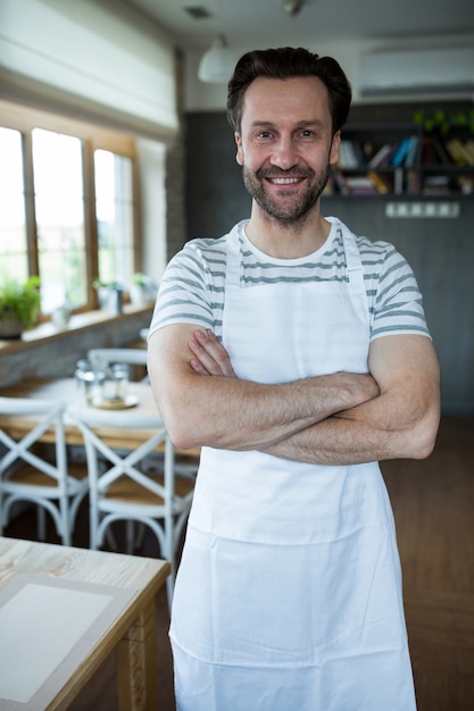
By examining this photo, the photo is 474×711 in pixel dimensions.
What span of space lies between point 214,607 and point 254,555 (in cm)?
14

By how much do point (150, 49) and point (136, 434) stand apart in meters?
3.30

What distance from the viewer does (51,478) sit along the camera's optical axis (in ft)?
10.1

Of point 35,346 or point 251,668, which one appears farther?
point 35,346

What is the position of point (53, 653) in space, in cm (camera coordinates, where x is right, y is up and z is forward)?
(-32, -52, 114)

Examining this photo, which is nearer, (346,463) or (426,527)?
(346,463)

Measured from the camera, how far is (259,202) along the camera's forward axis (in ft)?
4.56

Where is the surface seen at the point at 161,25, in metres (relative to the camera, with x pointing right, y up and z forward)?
(-0.56, 2.47, 4.94)

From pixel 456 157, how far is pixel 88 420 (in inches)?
157

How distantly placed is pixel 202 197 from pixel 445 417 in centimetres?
290

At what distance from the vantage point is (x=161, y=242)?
5.52m

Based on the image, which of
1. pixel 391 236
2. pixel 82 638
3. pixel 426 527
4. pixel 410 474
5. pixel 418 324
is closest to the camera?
pixel 82 638

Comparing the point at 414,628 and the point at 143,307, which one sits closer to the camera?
the point at 414,628

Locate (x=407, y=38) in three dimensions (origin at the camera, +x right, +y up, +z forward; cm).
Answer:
(135, 251, 522)

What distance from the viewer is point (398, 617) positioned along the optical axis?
4.51 ft

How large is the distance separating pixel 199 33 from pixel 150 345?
4.51 meters

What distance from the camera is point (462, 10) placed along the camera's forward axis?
4.57 meters

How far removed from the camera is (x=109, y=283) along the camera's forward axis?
4777 mm

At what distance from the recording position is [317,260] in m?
1.42

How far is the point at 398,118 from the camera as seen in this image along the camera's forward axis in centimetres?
548

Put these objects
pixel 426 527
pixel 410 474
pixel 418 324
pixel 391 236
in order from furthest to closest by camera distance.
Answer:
pixel 391 236, pixel 410 474, pixel 426 527, pixel 418 324

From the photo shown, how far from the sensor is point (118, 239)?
5297 mm

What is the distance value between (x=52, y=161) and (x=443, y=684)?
3579 millimetres
